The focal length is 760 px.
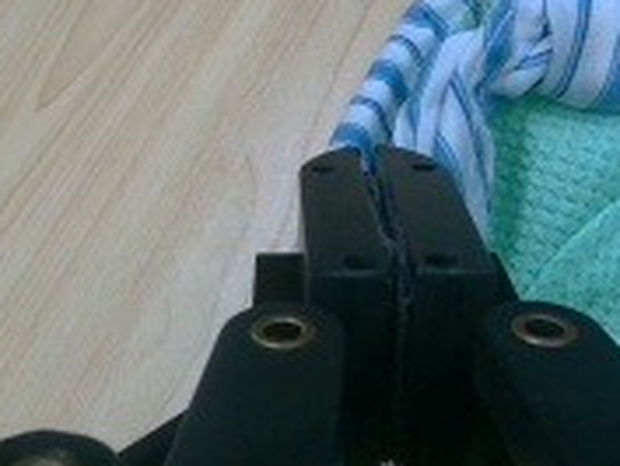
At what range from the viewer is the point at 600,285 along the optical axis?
118mm

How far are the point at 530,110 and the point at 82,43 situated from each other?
118mm

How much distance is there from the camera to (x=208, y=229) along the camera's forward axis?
161mm

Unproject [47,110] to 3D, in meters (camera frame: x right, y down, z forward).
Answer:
(-0.065, -0.030, 0.187)

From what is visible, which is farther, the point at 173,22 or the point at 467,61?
the point at 173,22

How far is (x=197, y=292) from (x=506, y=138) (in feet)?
0.224

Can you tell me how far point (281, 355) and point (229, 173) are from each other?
98mm

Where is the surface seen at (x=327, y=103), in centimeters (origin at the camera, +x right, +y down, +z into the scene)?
(0.4, -2.8, 16.5)

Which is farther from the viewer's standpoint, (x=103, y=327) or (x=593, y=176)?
(x=103, y=327)

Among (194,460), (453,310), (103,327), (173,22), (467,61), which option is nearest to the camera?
(194,460)

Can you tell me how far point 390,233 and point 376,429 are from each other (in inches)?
0.91

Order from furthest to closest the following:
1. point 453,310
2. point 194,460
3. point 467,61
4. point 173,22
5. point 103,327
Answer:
point 173,22
point 103,327
point 467,61
point 453,310
point 194,460

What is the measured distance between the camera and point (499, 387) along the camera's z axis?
0.070m

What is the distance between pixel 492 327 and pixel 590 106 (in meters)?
0.062

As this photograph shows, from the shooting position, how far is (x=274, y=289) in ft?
0.304

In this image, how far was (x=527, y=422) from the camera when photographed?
64 millimetres

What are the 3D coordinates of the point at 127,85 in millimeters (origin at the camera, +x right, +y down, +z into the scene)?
(-44, -36, 183)

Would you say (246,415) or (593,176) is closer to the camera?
(246,415)

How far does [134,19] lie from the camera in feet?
0.627

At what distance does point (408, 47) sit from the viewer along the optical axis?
0.125 meters

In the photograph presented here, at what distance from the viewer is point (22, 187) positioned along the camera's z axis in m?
0.180

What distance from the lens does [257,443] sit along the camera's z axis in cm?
6.1

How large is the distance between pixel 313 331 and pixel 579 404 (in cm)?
2.5
